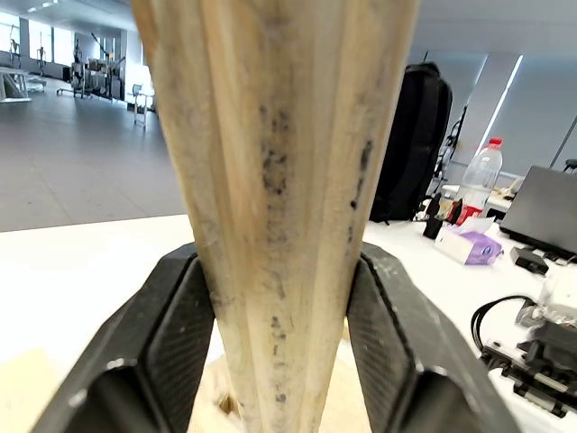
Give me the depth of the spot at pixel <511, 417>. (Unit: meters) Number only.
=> 0.049
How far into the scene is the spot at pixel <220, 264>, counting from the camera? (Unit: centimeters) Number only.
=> 6.8
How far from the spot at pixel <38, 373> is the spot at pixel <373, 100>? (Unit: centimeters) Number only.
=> 27.6
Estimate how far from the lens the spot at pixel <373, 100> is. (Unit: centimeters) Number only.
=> 5.3
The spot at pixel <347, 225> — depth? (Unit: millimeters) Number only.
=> 63
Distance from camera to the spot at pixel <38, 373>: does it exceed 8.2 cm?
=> yes
